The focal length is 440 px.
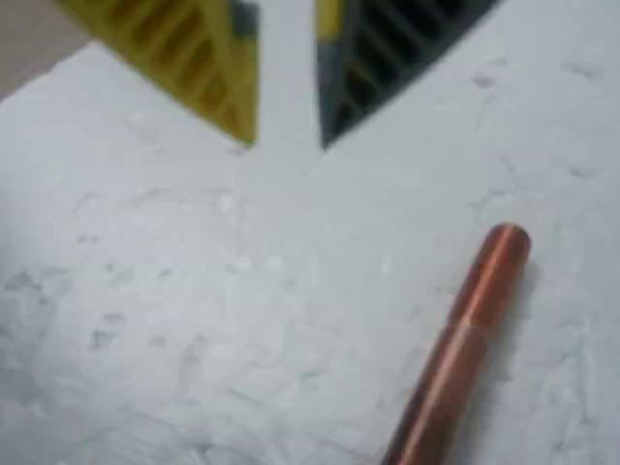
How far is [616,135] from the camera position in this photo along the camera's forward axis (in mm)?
188

